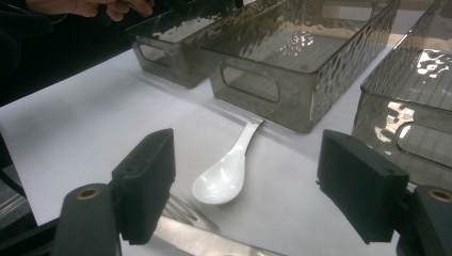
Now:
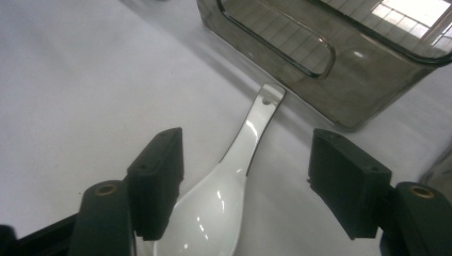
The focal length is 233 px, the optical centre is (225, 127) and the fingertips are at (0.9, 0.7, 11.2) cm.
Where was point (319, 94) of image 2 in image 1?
[281, 114]
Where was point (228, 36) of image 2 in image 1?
[228, 98]
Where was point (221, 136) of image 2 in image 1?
[228, 145]
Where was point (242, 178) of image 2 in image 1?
[243, 157]
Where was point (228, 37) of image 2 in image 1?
[229, 99]
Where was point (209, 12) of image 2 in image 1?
[218, 86]
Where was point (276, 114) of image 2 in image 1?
[260, 130]
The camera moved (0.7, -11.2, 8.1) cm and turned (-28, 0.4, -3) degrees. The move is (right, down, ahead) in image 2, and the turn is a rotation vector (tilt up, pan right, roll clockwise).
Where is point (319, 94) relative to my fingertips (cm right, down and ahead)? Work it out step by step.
Same point in image 1: (281, 114)
Lens distortion: small
Without the rotation = (281, 114) rotated by (28, -0.4, 3) degrees = (292, -10)
Shift in y = -10 - 94 = -104 px
Pixels from centre = -10 - 127 = -137 px
Depth = (focal length × move down - pixels from centre × move ahead) / shift = (233 × (-11.2) - (-137) × 8.1) / (-104) = (-2609.6 - (-1109.7)) / (-104) = -1499.9 / (-104) = 14.4 cm
Right of the camera = (x - centre x) × depth / focal length = (319 - 225) × 14.4 / 233 = 5.8 cm
Down from the camera = (y - centre y) × depth / focal length = (94 - 127) × 14.4 / 233 = -2.0 cm
From the fingertips = (right, down, depth) - fingertips = (5.8, -2.0, 14.4) - (0.9, 0.7, 11.2) = (4.9, -2.7, 3.2) cm
Would the fingertips close on that exact spot? no
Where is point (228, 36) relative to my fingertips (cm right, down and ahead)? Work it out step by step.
Same point in image 1: (228, 98)
Lens distortion: small
Without the rotation = (228, 98) rotated by (28, -0.4, 3) degrees = (232, -36)
Shift in y = -36 - 36 = -72 px
Pixels from centre = -36 - 127 = -163 px
Depth = (focal length × move down - pixels from centre × move ahead) / shift = (233 × (-11.2) - (-163) × 8.1) / (-72) = (-2609.6 - (-1320.3)) / (-72) = -1289.3 / (-72) = 17.9 cm
Right of the camera = (x - centre x) × depth / focal length = (228 - 225) × 17.9 / 233 = 0.2 cm
Down from the camera = (y - centre y) × depth / focal length = (36 - 127) × 17.9 / 233 = -7.0 cm
From the fingertips = (right, down, depth) - fingertips = (0.2, -7.0, 17.9) - (0.9, 0.7, 11.2) = (-0.7, -7.7, 6.7) cm
Would the fingertips close on that exact spot? no
